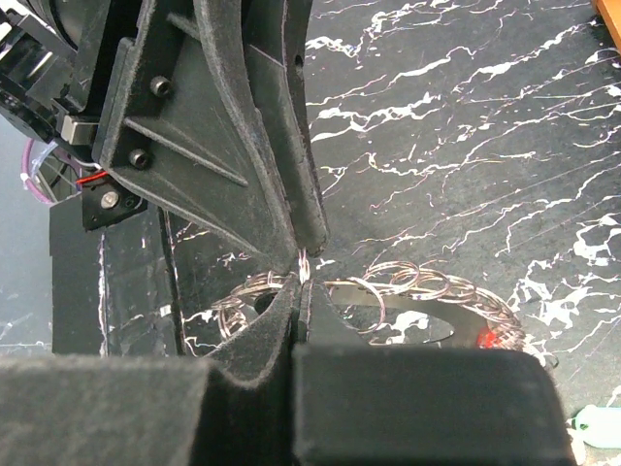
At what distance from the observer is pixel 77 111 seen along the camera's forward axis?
0.512 feet

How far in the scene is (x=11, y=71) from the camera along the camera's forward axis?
34.9 centimetres

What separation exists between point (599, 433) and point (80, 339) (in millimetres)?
403

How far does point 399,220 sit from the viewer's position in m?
0.35

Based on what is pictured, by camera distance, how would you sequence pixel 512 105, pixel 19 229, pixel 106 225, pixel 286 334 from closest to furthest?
pixel 286 334
pixel 512 105
pixel 106 225
pixel 19 229

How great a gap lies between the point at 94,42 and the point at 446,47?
36.2cm

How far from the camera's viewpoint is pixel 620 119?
33.1cm

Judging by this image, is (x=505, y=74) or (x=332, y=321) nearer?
(x=332, y=321)

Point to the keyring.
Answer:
(616, 427)

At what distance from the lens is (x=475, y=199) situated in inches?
13.21

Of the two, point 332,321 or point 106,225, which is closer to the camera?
point 332,321

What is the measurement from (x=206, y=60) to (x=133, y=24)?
0.04 meters

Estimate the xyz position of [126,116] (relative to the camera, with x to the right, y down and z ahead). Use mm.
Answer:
(-65, -41, 150)

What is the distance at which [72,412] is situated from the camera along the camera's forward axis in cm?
3.1

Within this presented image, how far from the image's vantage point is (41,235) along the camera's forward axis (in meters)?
0.45

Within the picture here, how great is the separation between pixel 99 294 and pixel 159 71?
0.31 m

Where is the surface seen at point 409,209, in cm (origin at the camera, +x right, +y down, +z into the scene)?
(8.3, -2.0, 34.8)

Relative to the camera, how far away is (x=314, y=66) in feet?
1.49
